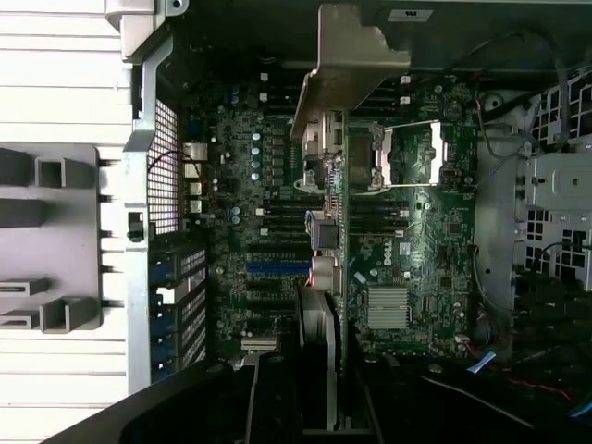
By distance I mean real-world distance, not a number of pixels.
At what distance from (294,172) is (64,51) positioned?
28.8cm

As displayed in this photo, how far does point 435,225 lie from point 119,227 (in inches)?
13.67

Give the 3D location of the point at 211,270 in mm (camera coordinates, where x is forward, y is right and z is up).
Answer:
(392, -90, -47)

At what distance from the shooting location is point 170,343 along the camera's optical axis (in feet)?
0.93

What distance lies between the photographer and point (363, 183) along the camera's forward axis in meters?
0.38

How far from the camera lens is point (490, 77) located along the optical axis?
383mm

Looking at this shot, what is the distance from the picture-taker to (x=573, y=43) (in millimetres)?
311

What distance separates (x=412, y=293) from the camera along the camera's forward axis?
0.39 metres

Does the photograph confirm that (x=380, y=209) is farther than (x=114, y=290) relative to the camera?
No

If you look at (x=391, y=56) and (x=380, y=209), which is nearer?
(x=391, y=56)

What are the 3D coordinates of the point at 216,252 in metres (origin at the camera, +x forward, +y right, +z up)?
(0.390, -0.084, -0.027)

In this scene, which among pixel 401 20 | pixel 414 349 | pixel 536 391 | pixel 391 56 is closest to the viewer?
pixel 391 56

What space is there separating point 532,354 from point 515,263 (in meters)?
0.13

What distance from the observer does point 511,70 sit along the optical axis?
371 millimetres

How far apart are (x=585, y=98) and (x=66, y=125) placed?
20.51 inches

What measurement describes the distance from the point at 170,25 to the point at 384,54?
0.675 ft

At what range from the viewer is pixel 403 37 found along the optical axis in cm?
30.8

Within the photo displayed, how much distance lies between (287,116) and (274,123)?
1.6cm

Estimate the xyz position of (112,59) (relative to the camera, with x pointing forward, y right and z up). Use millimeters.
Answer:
(396, -201, 184)

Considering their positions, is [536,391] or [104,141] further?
[104,141]

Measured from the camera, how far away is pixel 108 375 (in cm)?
41.6

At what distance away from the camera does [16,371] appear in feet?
1.37

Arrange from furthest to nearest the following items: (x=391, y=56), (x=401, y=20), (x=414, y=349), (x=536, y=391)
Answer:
(x=414, y=349)
(x=536, y=391)
(x=401, y=20)
(x=391, y=56)
